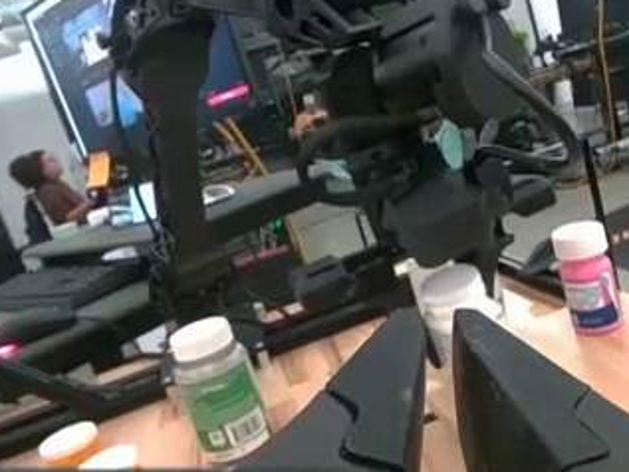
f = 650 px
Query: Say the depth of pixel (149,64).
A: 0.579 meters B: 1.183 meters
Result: A
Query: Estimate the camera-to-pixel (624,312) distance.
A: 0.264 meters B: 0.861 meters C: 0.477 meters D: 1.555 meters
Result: C
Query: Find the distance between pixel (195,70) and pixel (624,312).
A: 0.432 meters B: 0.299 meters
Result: A
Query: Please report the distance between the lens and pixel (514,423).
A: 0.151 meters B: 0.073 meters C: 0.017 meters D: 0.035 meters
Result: B
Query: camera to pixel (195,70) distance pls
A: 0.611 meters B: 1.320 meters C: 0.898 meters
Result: A
